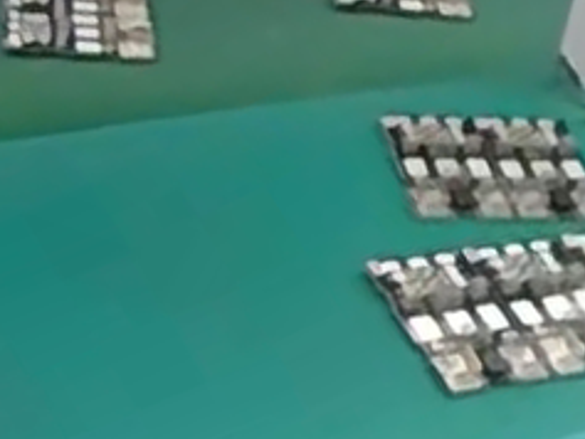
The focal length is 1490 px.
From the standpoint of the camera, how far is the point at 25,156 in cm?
83.3

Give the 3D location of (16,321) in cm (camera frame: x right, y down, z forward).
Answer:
(-13.9, 5.2, 74.2)

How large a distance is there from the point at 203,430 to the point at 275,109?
0.236 meters

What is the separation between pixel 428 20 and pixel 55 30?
10.33 inches

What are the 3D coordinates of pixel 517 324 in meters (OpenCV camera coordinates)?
(0.112, 0.053, 0.761)

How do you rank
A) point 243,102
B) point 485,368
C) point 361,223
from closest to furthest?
1. point 485,368
2. point 361,223
3. point 243,102

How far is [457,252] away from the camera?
0.801 m

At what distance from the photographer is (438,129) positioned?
902 mm

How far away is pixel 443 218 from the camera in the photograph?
83.0cm

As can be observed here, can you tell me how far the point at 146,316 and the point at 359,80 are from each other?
265mm

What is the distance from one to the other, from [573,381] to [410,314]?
84 millimetres

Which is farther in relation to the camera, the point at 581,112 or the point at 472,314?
the point at 581,112

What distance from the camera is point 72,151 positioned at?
0.846 m

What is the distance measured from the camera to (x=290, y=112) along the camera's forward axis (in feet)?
2.973

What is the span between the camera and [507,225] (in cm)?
83.0

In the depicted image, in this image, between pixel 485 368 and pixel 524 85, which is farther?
pixel 524 85

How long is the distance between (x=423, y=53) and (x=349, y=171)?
0.174 metres

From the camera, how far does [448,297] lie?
770 millimetres

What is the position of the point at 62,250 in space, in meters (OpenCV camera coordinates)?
(-0.120, 0.016, 0.774)

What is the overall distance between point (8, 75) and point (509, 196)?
31.3 cm

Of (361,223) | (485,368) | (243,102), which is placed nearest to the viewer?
(485,368)

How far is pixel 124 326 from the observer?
75.5 centimetres

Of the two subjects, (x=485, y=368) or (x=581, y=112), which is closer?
(x=485, y=368)
